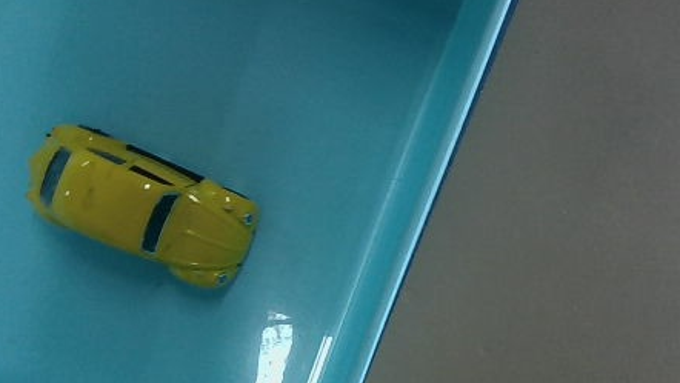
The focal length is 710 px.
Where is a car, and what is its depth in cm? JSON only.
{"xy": [103, 188], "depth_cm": 31.1}
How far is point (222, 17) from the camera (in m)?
0.35
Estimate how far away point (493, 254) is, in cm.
37.1
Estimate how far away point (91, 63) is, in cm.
34.5
